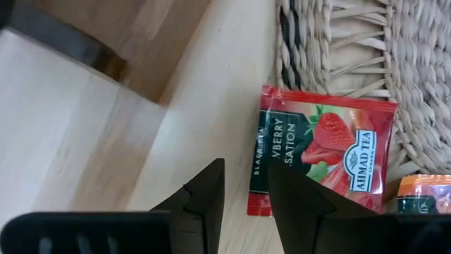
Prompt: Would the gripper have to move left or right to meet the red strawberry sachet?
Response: right

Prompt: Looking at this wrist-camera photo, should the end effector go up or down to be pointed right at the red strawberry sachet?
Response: up

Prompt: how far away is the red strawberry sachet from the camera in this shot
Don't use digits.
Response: eleven centimetres

